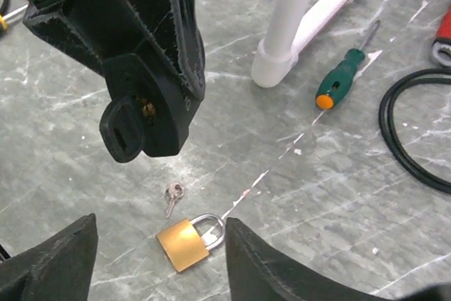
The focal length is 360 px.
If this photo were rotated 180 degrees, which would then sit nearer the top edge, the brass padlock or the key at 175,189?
the brass padlock
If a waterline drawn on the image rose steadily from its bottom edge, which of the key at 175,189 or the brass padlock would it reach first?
the brass padlock
